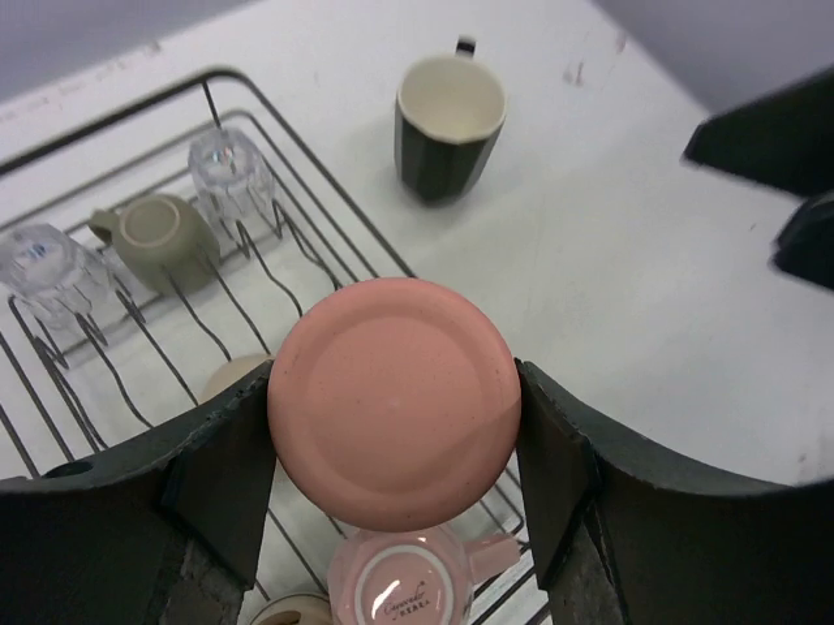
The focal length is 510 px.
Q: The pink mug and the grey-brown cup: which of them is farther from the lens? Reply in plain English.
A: When the pink mug and the grey-brown cup are compared by camera distance, the farther is the grey-brown cup.
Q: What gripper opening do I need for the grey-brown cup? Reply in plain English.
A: The real width of the grey-brown cup is roughly 7.6cm.
